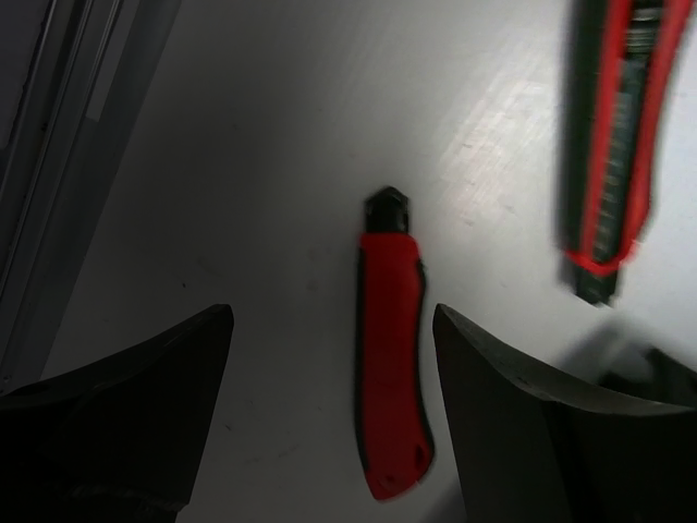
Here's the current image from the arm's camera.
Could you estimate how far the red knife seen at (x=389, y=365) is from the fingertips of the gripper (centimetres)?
6.4
